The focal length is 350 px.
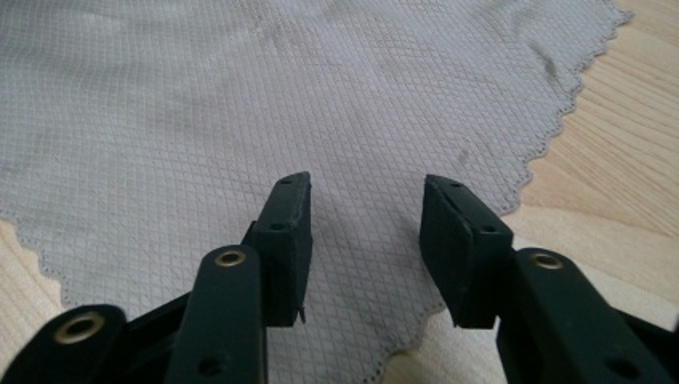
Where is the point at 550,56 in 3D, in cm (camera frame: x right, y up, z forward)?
(9.2, 5.9, 15.1)

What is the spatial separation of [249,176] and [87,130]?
6.5cm

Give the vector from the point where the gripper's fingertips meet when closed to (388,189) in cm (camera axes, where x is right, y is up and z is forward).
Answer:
(0.8, 0.7, 0.7)

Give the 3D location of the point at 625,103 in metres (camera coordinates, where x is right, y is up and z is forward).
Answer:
(0.116, 0.036, 0.140)

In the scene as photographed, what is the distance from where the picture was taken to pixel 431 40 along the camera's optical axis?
153 mm

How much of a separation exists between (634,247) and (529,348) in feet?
0.266

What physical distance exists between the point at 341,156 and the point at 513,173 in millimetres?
61

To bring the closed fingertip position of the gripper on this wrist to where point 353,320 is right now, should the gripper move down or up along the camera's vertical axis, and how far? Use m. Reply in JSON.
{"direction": "down", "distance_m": 0.031}

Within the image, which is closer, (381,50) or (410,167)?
(410,167)

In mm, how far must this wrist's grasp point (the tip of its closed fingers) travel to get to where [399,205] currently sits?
12

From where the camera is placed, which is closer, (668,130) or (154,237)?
(154,237)

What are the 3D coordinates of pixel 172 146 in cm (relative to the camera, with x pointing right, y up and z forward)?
(-6.0, 1.6, 12.5)

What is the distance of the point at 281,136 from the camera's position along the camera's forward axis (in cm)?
12.8

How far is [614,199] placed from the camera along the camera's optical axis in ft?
0.392

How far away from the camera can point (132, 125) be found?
0.422ft

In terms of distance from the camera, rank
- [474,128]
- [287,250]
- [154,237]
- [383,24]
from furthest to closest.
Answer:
[383,24], [474,128], [154,237], [287,250]

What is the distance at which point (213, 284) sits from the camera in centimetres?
6.1

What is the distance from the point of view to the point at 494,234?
0.069m

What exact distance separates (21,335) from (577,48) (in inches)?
8.96

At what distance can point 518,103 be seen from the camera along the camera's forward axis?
13.9 cm

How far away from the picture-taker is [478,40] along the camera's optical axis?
0.155 meters

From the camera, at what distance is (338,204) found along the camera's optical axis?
11.6cm

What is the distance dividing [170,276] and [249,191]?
0.035 metres

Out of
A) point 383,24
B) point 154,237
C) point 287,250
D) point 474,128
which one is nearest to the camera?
point 287,250

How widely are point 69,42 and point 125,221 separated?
0.095 metres

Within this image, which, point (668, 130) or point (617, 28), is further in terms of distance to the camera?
point (617, 28)

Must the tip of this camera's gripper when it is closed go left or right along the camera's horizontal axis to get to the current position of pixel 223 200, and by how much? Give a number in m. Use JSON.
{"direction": "left", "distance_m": 0.047}
